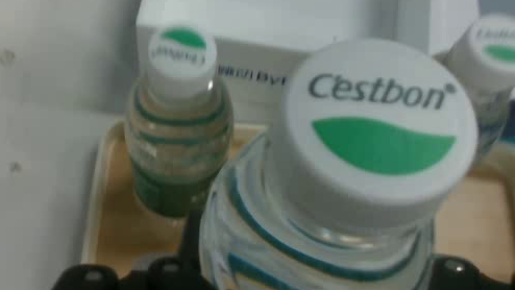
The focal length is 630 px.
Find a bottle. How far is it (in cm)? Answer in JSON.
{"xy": [179, 105], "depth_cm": 29.1}
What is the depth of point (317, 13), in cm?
50.9
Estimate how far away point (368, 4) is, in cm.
51.2
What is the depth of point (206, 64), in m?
0.273
